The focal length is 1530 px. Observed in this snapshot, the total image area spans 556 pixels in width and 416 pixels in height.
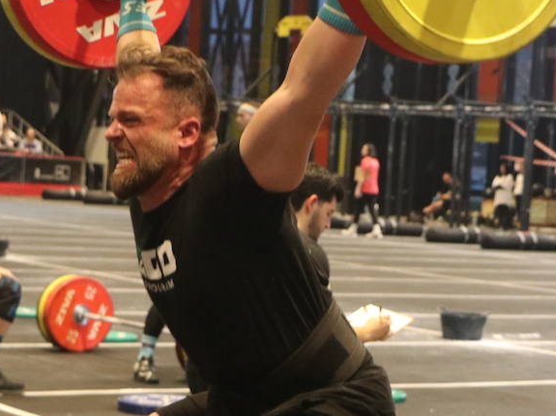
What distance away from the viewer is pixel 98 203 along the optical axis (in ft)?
83.4

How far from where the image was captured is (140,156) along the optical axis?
272 centimetres

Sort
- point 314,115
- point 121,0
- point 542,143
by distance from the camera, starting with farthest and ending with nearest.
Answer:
point 542,143
point 121,0
point 314,115

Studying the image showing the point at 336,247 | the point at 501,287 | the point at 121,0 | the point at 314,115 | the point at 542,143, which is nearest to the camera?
the point at 314,115

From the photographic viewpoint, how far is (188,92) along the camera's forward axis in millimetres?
2764

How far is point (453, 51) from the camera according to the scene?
2444 millimetres

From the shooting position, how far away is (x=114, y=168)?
2909 millimetres

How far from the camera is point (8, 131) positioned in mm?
28232

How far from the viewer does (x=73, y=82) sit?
29.9 m

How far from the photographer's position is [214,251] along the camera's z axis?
2583 mm

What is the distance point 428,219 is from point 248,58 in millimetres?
5655

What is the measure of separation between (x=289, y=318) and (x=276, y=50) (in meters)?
25.5

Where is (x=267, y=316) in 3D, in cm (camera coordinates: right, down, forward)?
(-2, 18, 260)

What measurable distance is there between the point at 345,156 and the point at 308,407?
24057 mm

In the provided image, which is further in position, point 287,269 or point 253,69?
point 253,69

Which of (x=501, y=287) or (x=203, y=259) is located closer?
(x=203, y=259)

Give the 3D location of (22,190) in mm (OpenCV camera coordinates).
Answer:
(-4444, -301, 26937)

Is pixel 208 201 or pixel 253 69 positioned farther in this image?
pixel 253 69

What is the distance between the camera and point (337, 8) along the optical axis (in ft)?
7.89

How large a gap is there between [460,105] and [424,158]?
16.5 ft

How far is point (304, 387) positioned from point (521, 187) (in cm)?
1966

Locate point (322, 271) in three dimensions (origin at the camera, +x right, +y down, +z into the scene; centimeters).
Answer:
(10, 15, 358)

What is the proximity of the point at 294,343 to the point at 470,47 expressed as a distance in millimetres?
592
